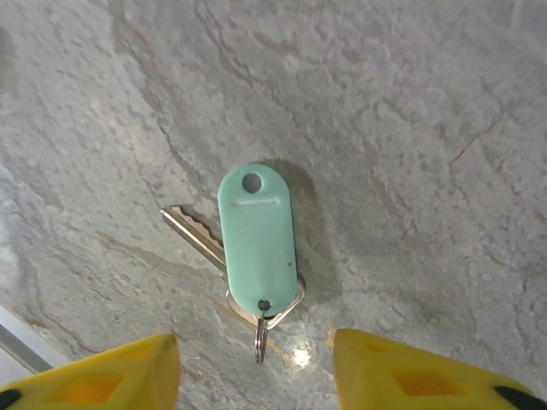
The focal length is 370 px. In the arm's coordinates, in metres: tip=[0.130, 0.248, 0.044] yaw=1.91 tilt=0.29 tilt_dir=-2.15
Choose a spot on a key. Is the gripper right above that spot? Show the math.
Key: pixel (256, 230)
Where the gripper would land: (270, 305)
Offset right in the image ≈ -0.004 m
Offset up in the image ≈ 0.024 m
Image right, in the arm's axes = (cos(yaw), sin(yaw)) = (cos(1.91), sin(1.91)) = (-0.333, 0.943)
Image up, in the arm's axes = (-sin(yaw), cos(yaw)) = (-0.943, -0.333)
Move = offset right × image right + offset up × image up = -0.004 × (-0.333, 0.943) + 0.024 × (-0.943, -0.333) = (-0.021, -0.012) m
Goal = tip + move = (0.130, 0.248) + (-0.021, -0.012) = (0.109, 0.236) m
Distance to move = √((-0.021)² + (-0.012)²) = 0.024 m
Lined up (within 0.02 m)? 0.024 ≥ 0.02, so no
